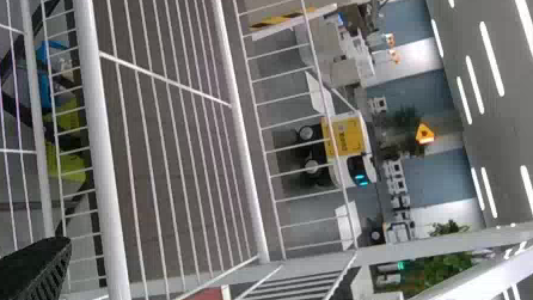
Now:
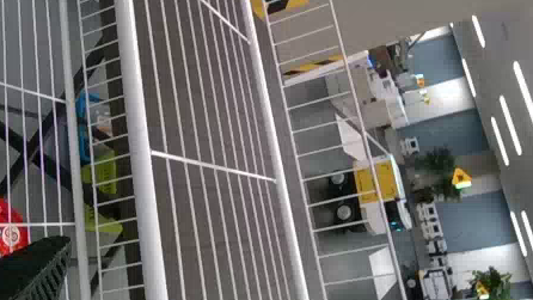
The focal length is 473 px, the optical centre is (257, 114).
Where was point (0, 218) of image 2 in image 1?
out of view
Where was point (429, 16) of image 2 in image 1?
out of view
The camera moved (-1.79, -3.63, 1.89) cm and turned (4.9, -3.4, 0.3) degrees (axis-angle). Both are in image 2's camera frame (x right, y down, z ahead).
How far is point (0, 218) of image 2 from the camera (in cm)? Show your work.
Match in image 1: out of view, so can't triangulate
Estimated depth ≈ 54.5 cm
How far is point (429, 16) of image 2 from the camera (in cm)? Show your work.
Match in image 1: out of view, so can't triangulate
Estimated depth ≈ 209.4 cm
